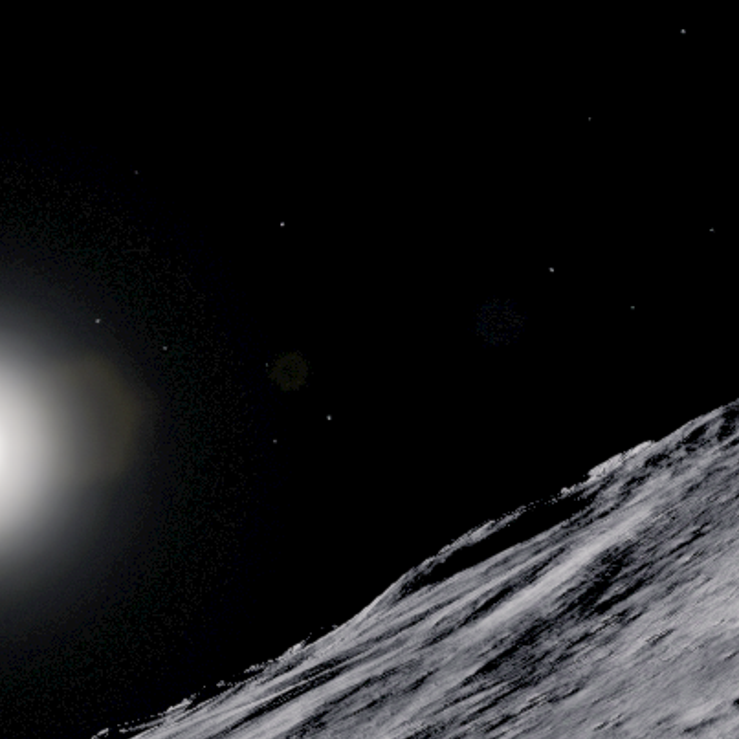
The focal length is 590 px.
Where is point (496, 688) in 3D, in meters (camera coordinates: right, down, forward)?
(5.05, 12.63, 23.59)

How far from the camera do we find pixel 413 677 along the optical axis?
33392 mm

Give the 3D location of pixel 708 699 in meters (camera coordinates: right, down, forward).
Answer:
(7.32, 7.10, 12.75)

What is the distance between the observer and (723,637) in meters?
16.2

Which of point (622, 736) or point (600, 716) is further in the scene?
point (600, 716)

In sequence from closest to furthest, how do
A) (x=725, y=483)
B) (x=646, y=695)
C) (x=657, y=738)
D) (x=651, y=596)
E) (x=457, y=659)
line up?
(x=657, y=738) → (x=646, y=695) → (x=651, y=596) → (x=457, y=659) → (x=725, y=483)

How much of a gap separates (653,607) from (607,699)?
9.15 metres

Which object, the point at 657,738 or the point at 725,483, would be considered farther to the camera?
the point at 725,483

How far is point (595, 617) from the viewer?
88.1 feet

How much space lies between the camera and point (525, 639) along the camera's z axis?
29.6 metres

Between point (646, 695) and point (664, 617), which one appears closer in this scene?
point (646, 695)

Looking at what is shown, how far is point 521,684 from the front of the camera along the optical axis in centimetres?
2221

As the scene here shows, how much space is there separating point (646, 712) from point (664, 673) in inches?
96.1

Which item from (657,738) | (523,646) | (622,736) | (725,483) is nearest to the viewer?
(657,738)

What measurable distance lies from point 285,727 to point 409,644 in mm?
18411

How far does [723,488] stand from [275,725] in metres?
33.6

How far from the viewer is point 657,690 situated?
48.5ft

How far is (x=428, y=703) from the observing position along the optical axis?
26.1 m

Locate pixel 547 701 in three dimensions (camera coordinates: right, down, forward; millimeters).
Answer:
(5533, 10269, 18423)

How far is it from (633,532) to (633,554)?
26.5 feet

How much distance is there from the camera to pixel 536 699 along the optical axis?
19.3 metres

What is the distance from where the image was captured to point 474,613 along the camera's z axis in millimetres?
51664

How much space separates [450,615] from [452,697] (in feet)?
110
